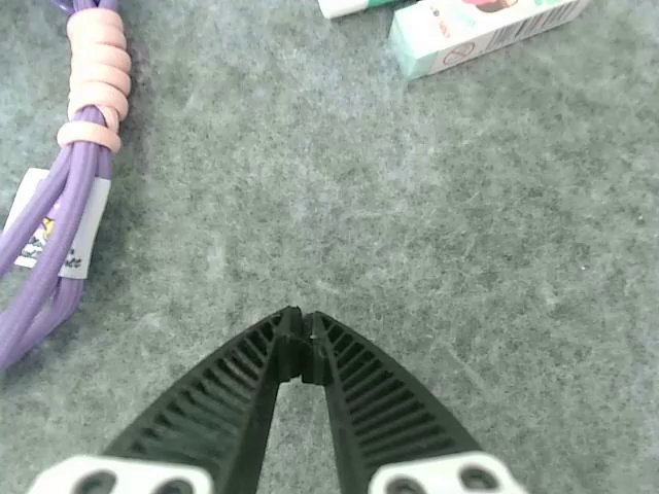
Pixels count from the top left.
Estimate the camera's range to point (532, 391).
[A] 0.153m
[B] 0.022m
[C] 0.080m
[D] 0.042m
A
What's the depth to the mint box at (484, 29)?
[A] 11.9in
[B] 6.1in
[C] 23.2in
B
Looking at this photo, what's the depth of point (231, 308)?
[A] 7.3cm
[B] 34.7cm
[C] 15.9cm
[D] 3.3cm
C
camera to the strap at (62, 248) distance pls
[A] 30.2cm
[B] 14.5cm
B
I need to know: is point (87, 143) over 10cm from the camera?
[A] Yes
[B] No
A
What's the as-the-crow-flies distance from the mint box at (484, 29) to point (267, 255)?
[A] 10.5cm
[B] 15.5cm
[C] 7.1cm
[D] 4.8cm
A
